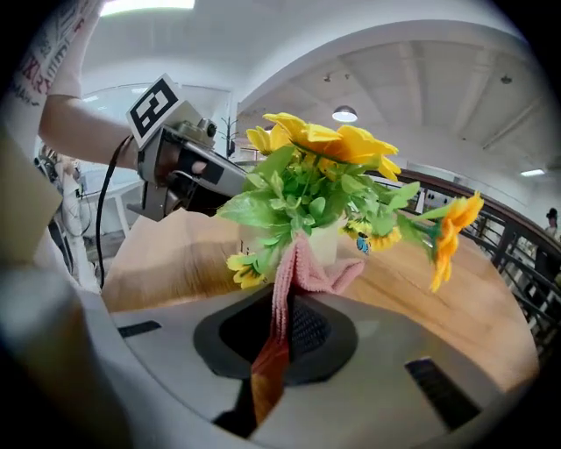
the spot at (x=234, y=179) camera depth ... 4.8 in
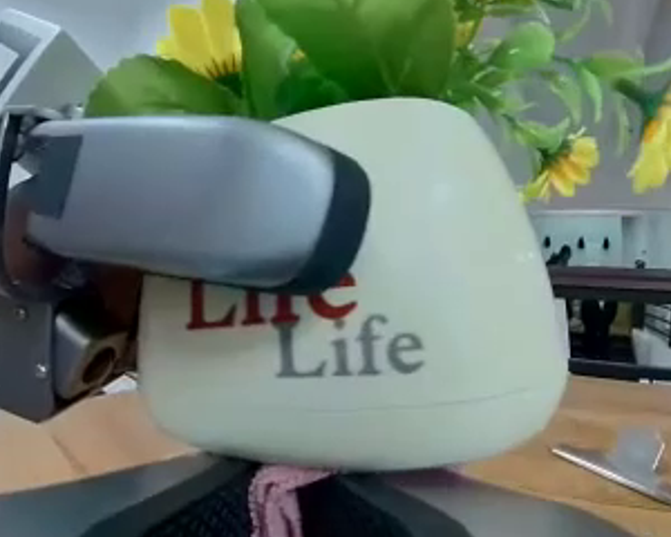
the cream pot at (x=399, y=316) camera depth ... 2.5 in
